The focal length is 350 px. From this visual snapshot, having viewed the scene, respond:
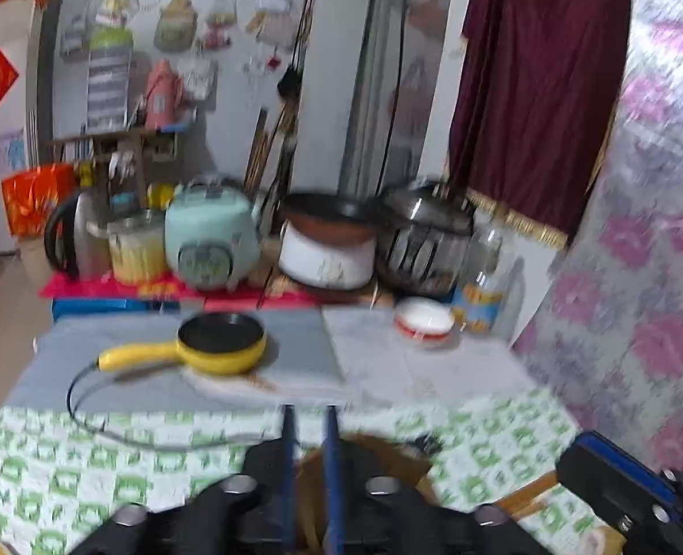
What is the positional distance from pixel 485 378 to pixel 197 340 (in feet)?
1.698

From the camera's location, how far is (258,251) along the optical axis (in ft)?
2.556

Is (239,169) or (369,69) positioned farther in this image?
(239,169)

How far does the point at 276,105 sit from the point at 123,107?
937mm

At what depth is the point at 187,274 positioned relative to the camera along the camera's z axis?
27.66 inches

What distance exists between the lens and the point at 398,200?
858mm

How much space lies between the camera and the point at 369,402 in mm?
518

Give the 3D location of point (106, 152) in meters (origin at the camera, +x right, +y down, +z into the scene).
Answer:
(-1.242, -0.736, 1.534)

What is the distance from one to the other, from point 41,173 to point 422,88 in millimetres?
2277

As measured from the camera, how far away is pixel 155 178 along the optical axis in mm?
1784

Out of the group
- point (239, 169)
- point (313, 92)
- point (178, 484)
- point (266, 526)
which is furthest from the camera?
point (239, 169)

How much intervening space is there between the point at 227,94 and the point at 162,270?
162.4cm

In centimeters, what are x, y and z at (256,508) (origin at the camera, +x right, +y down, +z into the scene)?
(-1.9, 5.2, 6.6)

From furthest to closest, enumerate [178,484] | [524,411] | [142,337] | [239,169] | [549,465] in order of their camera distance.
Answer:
1. [239,169]
2. [142,337]
3. [524,411]
4. [549,465]
5. [178,484]

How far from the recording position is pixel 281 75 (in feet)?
6.335

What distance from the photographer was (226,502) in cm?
6.4

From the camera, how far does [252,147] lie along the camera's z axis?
2111mm

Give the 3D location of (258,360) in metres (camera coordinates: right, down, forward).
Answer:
(-0.141, 0.140, 0.579)

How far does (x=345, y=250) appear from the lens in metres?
0.762

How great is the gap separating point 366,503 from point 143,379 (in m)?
0.527

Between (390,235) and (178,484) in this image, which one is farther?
(390,235)

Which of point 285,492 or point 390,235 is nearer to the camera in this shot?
point 285,492

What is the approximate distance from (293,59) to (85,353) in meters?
2.027
